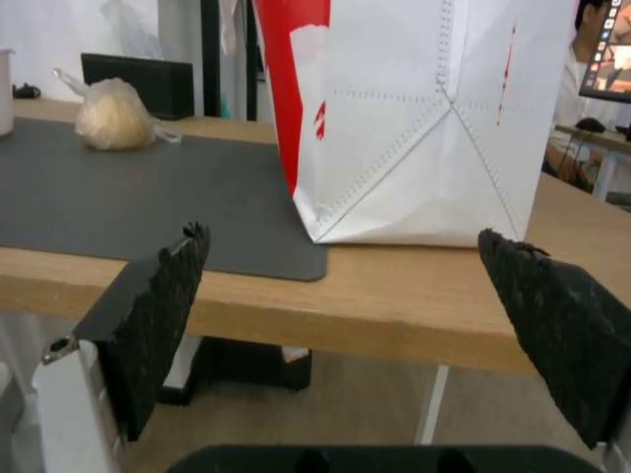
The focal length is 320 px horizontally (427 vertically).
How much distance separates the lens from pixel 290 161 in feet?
0.870

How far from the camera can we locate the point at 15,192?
31.8 cm

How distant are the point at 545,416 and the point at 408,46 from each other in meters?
1.436

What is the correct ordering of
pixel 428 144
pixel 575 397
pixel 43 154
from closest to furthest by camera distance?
pixel 575 397 < pixel 428 144 < pixel 43 154

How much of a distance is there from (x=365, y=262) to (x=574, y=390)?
16.5cm

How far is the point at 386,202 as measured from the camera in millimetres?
250

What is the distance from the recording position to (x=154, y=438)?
3.337ft

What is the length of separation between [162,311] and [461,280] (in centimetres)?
20.1

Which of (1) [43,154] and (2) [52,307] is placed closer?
(2) [52,307]

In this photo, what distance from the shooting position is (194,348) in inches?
48.90

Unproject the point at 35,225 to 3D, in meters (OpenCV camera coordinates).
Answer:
(-0.234, -0.007, 0.261)

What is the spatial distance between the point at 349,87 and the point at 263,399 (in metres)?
1.115

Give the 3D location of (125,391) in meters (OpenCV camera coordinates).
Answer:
(-0.046, 0.028, 0.076)

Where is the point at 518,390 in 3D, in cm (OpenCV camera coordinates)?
(83.8, 48.1, 131.2)

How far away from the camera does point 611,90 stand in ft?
3.074

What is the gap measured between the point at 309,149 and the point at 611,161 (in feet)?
4.125

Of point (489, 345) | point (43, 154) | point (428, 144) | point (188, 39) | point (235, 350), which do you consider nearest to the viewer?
point (489, 345)

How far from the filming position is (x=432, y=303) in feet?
0.664

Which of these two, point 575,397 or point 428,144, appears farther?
point 428,144

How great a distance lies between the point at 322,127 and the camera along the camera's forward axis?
0.239m

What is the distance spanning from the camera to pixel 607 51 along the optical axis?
95.7 cm

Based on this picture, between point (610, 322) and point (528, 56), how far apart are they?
8.46 inches

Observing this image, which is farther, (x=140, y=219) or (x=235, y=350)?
(x=235, y=350)
